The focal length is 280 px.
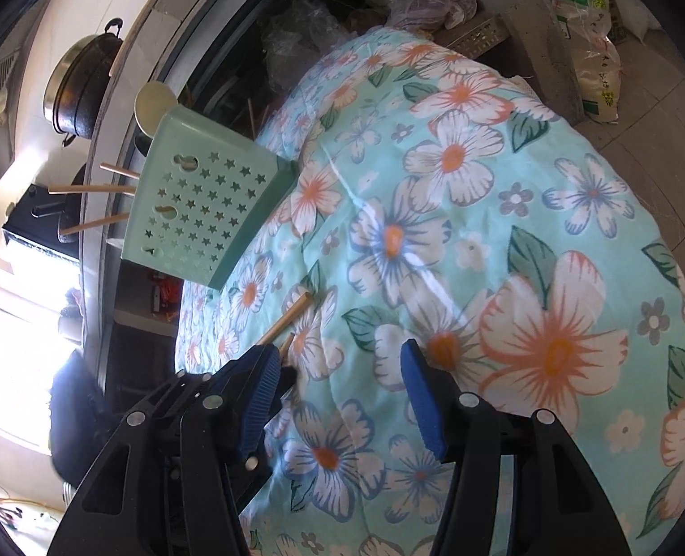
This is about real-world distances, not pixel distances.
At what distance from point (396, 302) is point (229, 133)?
21.4 centimetres

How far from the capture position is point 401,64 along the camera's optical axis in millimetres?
192

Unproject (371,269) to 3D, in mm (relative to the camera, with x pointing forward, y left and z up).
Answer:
(149, -15, 4)

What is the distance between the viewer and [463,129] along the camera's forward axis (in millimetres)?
133

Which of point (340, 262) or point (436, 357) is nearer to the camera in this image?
point (436, 357)

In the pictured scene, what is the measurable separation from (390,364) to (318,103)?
278 millimetres

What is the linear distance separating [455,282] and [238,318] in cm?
19.2

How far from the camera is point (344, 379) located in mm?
137

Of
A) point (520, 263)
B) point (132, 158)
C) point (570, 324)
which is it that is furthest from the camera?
point (132, 158)

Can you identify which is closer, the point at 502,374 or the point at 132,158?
the point at 502,374

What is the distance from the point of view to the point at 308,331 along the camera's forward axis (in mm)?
169

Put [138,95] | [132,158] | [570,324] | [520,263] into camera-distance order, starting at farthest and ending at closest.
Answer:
1. [132,158]
2. [138,95]
3. [520,263]
4. [570,324]

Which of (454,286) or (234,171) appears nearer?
(454,286)

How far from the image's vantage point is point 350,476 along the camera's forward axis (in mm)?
115

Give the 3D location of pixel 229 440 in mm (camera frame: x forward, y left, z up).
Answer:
(63, 31, -45)

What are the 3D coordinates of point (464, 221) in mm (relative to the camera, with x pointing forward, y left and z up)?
(120, -58, 27)

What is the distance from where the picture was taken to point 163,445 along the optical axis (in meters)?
0.059

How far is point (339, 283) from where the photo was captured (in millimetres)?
163

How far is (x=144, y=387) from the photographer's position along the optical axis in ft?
3.536

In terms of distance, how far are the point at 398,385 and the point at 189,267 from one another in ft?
0.882

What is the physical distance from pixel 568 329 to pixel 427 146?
0.127 meters

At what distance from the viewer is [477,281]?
0.109 meters

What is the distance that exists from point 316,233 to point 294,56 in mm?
469
